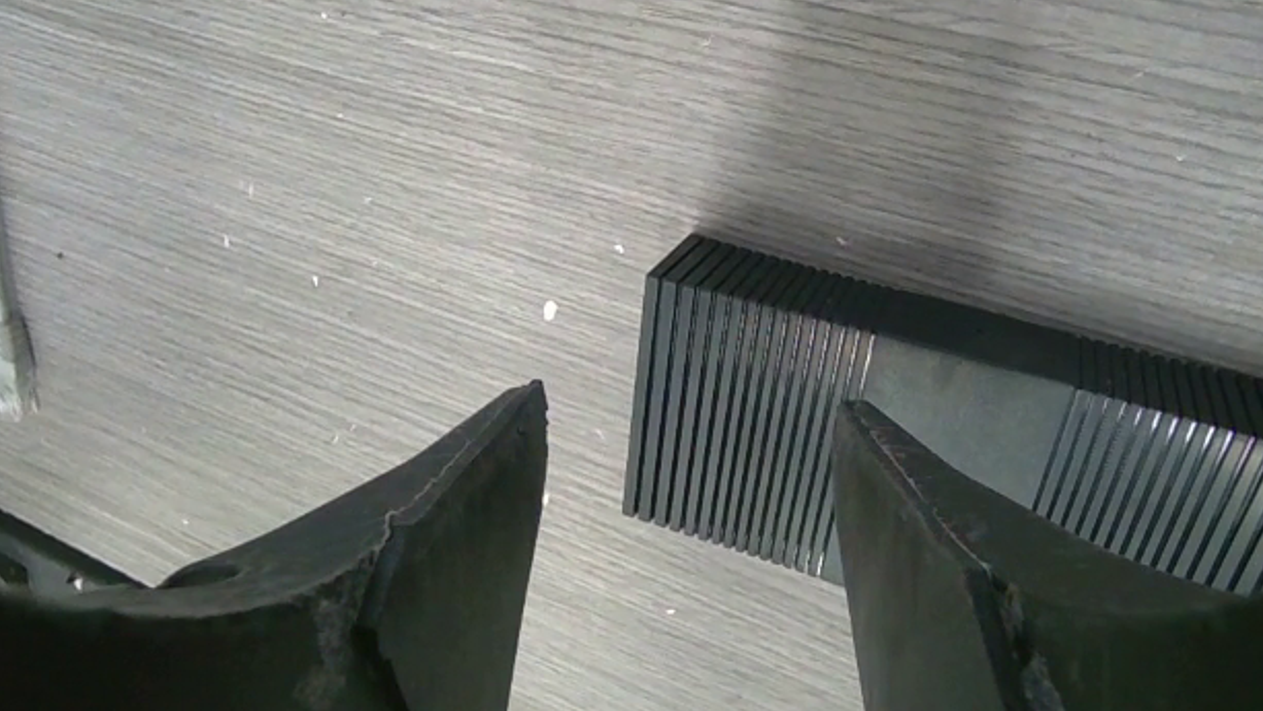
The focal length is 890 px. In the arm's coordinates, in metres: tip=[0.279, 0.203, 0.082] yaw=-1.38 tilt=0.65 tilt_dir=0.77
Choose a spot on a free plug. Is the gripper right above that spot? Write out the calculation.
Free plug: pixel (9, 369)
Going straight down, the gripper lands at: (760, 326)
Error right in the image ≈ -0.315 m
Error up in the image ≈ -0.075 m
Image right, in the arm's axes = (cos(yaw), sin(yaw)) = (cos(-1.38), sin(-1.38)) = (0.190, -0.982)
Image up, in the arm's axes = (-sin(yaw), cos(yaw)) = (0.982, 0.190)
Move = error right × image right + error up × image up = -0.315 × (0.190, -0.982) + (-0.075) × (0.982, 0.190) = (-0.134, 0.295) m
Goal = tip + move = (0.279, 0.203) + (-0.134, 0.295) = (0.145, 0.498) m
Length of the move = √((-0.134)² + 0.295²) = 0.324 m
Lined up (within 0.02 m)? 0.324 ≥ 0.02, so no
